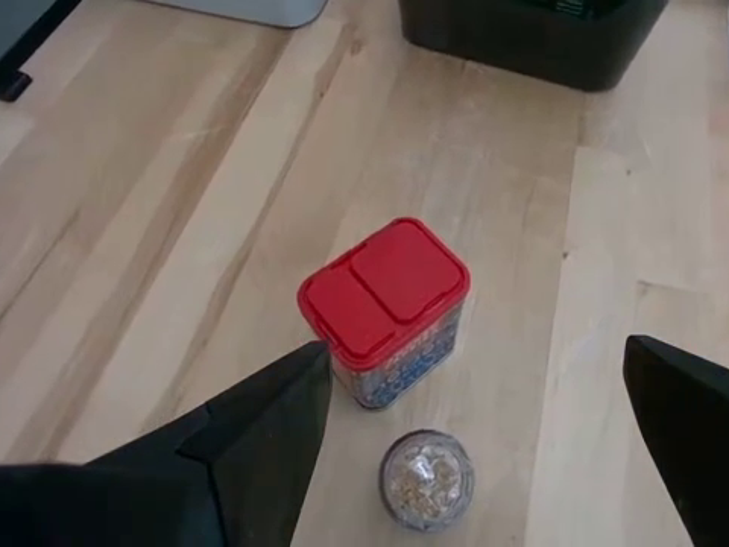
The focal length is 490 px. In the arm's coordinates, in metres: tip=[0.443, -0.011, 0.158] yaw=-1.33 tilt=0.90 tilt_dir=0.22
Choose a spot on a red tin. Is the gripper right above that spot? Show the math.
Red tin: pixel (386, 310)
Where the gripper would land: (445, 453)
Gap right in the image ~ -0.024 m
Gap up in the image ~ 0.049 m
Image right, in the arm's axes = (cos(yaw), sin(yaw)) = (cos(-1.33), sin(-1.33)) = (0.238, -0.971)
Image up, in the arm's axes = (-sin(yaw), cos(yaw)) = (0.971, 0.238)
Move = gap right * image right + gap up * image up = -0.024 * (0.238, -0.971) + 0.049 * (0.971, 0.238) = (0.042, 0.035) m
Goal = tip + move = (0.443, -0.011) + (0.042, 0.035) = (0.485, 0.024) m
Distance to move = sqrt(0.042**2 + 0.035**2) = 0.055 m
Lined up (within 0.02 m)? 0.055 >= 0.02, so no
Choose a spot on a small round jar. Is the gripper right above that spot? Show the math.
Small round jar: pixel (427, 479)
Where the gripper would land: (445, 453)
Gap right in the image ~ -0.007 m
Gap up in the image ~ -0.010 m
Image right, in the arm's axes = (cos(yaw), sin(yaw)) = (cos(-1.33), sin(-1.33)) = (0.238, -0.971)
Image up, in the arm's axes = (-sin(yaw), cos(yaw)) = (0.971, 0.238)
Move = gap right * image right + gap up * image up = -0.007 * (0.238, -0.971) + (-0.010) * (0.971, 0.238) = (-0.011, 0.004) m
Goal = tip + move = (0.443, -0.011) + (-0.011, 0.004) = (0.432, -0.007) m
Distance to move = sqrt((-0.011)**2 + 0.004**2) = 0.012 m
Lined up (within 0.02 m)? 0.012 < 0.02, so yes
